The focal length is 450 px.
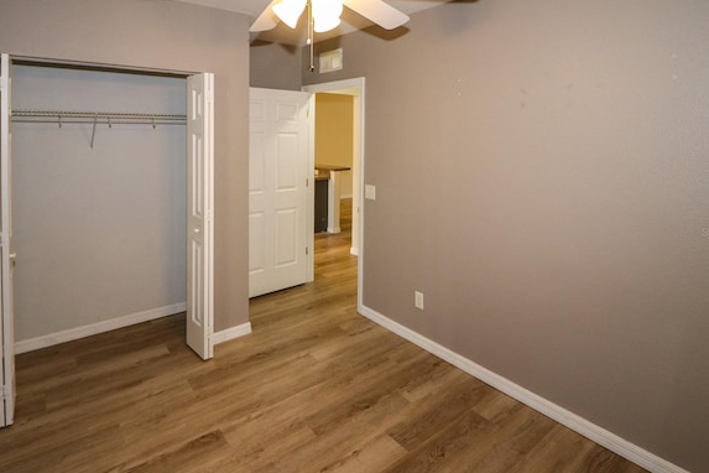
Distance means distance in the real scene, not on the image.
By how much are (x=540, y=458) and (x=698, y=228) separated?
4.56ft

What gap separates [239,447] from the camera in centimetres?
241

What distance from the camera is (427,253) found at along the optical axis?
351cm

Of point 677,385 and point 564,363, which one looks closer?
point 677,385

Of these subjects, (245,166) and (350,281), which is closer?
(245,166)

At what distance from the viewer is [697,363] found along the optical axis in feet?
6.98

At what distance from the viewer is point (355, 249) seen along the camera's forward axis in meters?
6.32

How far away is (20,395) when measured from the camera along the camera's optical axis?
2844 mm

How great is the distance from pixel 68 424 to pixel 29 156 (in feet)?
6.48

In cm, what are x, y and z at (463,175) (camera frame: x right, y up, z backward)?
(77, 43, -314)

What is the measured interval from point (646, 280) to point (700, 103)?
863 mm

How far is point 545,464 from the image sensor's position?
2328 millimetres

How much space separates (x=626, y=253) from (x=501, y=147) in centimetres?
97

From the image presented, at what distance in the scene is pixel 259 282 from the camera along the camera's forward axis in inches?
183

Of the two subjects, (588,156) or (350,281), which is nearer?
(588,156)

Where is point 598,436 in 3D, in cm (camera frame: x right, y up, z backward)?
(136, -111, -250)

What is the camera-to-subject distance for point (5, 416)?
98.7 inches

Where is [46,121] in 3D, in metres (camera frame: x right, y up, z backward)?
(-2.31, 0.86, -3.33)

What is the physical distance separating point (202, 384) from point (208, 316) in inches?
18.8

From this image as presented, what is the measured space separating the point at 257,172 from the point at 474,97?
91.6 inches

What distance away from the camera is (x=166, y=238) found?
404cm

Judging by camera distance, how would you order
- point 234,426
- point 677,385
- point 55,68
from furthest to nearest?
point 55,68, point 234,426, point 677,385

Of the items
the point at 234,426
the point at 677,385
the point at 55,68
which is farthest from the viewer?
the point at 55,68
